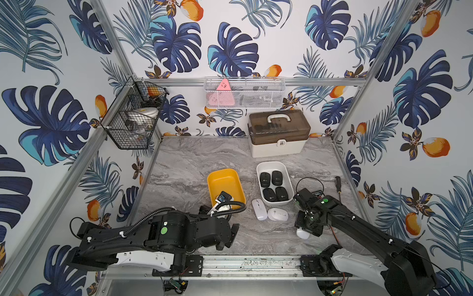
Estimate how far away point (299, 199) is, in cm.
69.4
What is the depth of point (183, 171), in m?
1.070
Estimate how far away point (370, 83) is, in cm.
92.9
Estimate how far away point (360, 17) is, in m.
0.752
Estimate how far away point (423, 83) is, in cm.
66.9
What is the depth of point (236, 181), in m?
1.001
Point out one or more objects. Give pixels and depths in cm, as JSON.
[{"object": "white bowl in basket", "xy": [143, 114], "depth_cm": 81.0}, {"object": "brown lid storage case", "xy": [278, 132], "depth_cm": 95.8}, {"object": "pink triangle object", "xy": [222, 96], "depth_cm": 89.1}, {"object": "black handle screwdriver", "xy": [338, 178], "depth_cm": 100.4}, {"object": "black wire basket", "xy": [131, 120], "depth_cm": 82.0}]
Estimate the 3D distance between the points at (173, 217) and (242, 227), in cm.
51.4
